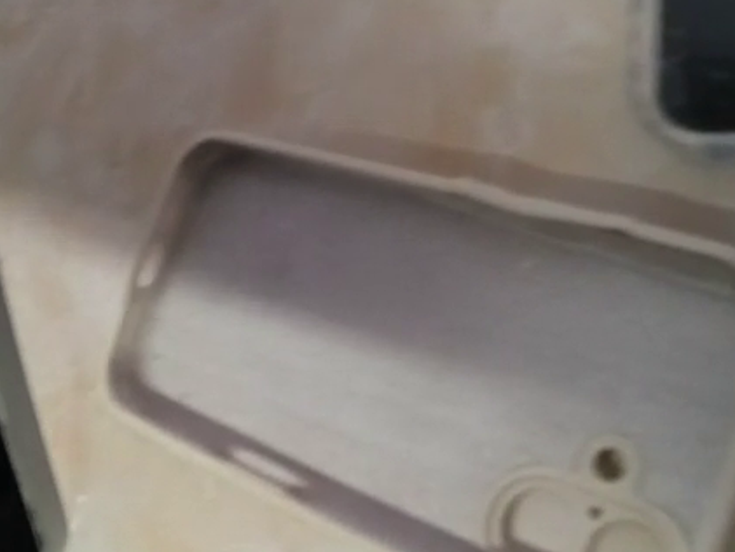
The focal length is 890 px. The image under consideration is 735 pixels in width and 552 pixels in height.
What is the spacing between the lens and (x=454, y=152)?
0.194 metres

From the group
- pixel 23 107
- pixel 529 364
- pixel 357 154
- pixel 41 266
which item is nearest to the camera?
pixel 529 364

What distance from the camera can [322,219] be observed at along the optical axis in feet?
0.687

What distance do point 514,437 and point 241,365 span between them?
0.234 feet

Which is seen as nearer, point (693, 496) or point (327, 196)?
point (693, 496)

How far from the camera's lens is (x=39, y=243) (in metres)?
0.264

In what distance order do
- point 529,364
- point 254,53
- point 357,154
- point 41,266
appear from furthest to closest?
point 41,266 > point 254,53 > point 357,154 > point 529,364

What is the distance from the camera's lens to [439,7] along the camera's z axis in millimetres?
204

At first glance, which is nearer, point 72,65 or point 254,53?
point 254,53

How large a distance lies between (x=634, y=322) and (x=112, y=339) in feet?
0.460

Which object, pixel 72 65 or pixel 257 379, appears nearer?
pixel 257 379

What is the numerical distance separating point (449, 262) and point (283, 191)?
0.050 meters

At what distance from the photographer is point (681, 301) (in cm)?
16.3

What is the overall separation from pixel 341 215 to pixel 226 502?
2.89 inches

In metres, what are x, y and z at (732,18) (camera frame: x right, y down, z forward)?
(0.066, -0.046, 0.151)

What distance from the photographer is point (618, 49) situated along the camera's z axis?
0.179 metres

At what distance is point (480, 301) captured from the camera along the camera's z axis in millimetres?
184

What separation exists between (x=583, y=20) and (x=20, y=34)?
0.204 m

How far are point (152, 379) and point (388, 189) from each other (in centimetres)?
8.1

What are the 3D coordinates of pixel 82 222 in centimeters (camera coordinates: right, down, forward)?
(-8.4, -1.5, 25.5)

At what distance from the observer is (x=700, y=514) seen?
15.4 centimetres

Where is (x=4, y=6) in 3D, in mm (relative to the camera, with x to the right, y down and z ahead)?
(-133, -99, 303)

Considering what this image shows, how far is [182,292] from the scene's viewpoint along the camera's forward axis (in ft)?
0.748
